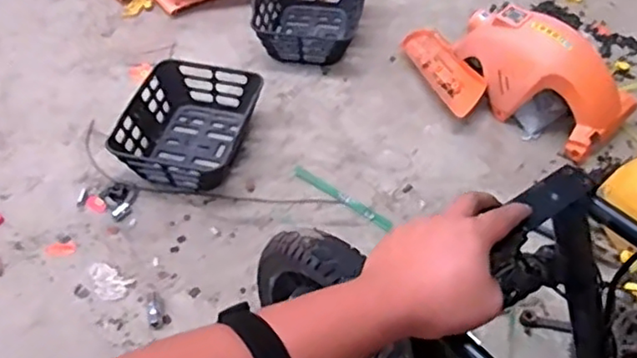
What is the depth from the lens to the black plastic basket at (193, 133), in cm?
145.9
